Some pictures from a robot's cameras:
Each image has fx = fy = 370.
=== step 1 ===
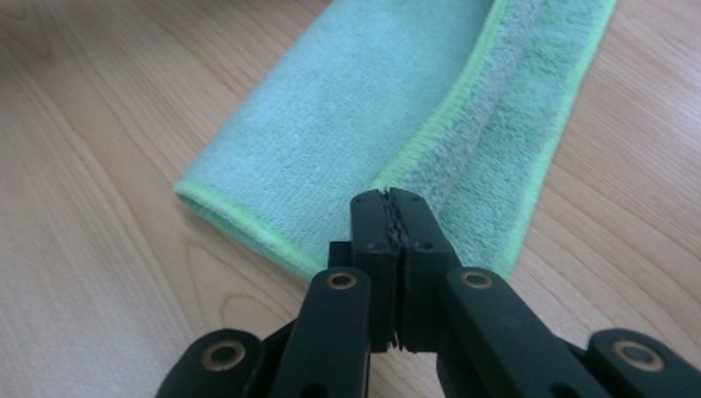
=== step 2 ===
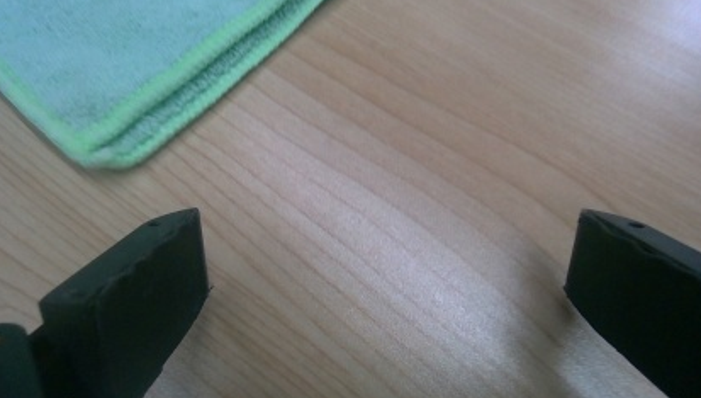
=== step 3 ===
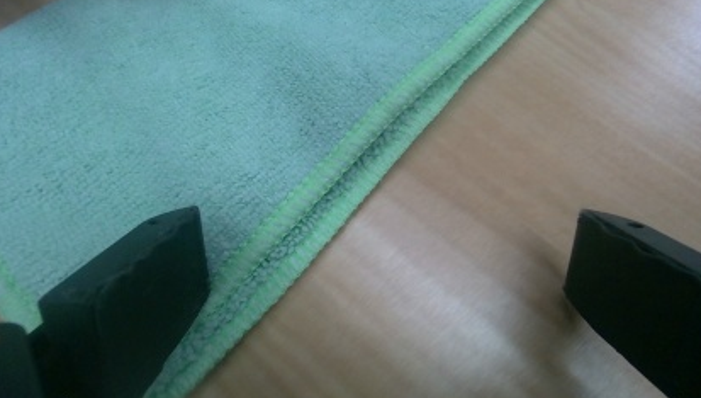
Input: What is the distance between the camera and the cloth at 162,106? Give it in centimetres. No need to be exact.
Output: 10 cm or so.
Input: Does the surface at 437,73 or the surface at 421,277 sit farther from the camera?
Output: The surface at 437,73 lies farther out.
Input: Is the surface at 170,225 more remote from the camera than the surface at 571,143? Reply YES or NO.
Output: NO.
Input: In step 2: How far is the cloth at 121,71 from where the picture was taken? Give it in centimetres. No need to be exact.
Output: The camera is 13 cm from the cloth at 121,71.
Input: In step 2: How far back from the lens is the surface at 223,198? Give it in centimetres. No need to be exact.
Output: I'd say 11 cm.
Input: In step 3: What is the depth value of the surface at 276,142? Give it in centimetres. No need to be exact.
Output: Somewhere near 10 cm.
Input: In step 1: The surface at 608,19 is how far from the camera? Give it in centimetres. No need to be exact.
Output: The depth is 18 cm.
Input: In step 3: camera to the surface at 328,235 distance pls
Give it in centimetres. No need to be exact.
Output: The surface at 328,235 sits about 10 cm away.
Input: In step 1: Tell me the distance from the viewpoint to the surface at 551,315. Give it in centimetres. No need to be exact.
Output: Roughly 13 cm.
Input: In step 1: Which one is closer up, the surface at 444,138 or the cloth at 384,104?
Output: The surface at 444,138 is closer to the camera.
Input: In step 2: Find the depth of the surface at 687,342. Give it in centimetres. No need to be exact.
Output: It's 6 cm away.
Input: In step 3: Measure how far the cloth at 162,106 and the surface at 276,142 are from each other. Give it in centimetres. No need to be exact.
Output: It's about 4 cm.
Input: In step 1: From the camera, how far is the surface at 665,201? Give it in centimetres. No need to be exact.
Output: Maybe 14 cm.
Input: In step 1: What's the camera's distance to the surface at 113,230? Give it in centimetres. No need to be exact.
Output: 15 cm.
